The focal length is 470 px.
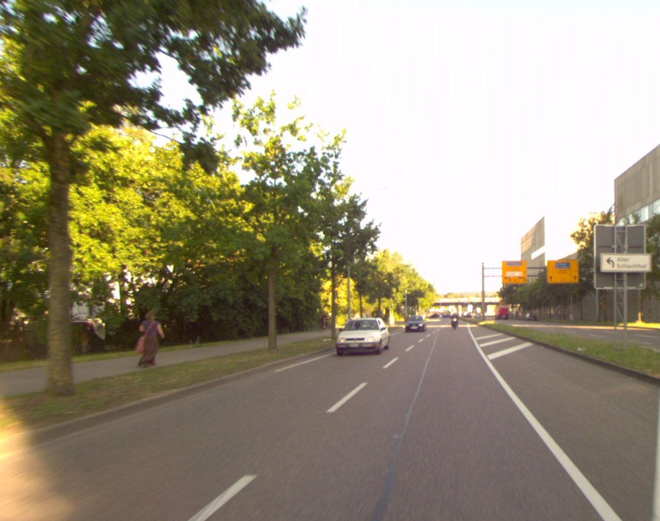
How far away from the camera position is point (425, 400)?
8.45 metres

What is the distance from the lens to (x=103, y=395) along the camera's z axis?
10.7 metres

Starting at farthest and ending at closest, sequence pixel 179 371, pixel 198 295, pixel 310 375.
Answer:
pixel 198 295 > pixel 179 371 > pixel 310 375

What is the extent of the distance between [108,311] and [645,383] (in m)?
21.9

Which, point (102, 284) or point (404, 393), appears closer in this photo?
point (404, 393)

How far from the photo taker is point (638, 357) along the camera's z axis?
36.2 feet

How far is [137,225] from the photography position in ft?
89.6

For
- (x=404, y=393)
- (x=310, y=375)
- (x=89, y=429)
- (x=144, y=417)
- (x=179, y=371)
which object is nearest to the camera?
(x=89, y=429)

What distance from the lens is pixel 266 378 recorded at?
1284 cm

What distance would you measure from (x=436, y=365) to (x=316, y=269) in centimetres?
1329

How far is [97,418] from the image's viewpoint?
793cm

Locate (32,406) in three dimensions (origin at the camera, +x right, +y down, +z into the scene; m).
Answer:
(-4.96, 2.60, 9.42)

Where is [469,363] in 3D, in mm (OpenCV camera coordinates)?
(4329, 3165, 13766)

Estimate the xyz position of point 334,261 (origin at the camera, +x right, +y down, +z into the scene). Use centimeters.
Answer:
(58, 10, 2734)

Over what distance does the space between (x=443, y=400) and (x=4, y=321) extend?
22.6m

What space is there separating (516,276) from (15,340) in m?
49.1

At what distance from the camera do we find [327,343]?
24.4 m

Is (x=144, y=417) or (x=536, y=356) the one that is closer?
(x=144, y=417)

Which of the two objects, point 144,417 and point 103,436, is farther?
point 144,417

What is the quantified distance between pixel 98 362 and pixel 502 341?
17.2 metres

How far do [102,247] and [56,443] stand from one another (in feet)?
58.6

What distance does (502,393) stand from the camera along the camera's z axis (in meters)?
8.60

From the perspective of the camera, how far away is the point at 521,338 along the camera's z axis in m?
22.9
